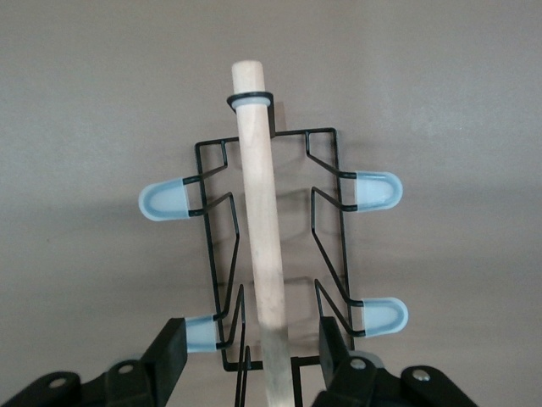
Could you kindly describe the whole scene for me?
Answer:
A black bent-wire holder with four light blue rounded tips is seen against a plain greyish-beige surface. A pale wooden rod runs lengthwise along the middle of it, passing through a loop at the top. Two black gripper fingers reach in from the lower left and lower right.
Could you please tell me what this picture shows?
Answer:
It shows a black wire frame with light blue tips and a pale wooden rod passing through its top loop, set against a plain greyish-beige surface, with black gripper fingers at the bottom edge.
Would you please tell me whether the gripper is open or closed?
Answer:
The gripper appears to be open, with its two fingers apart.
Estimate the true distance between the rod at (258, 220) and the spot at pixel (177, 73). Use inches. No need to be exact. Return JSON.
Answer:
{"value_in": 9}
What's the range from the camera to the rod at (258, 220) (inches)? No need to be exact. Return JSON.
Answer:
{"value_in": 6}
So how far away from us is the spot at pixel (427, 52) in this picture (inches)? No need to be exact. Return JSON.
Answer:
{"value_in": 12}
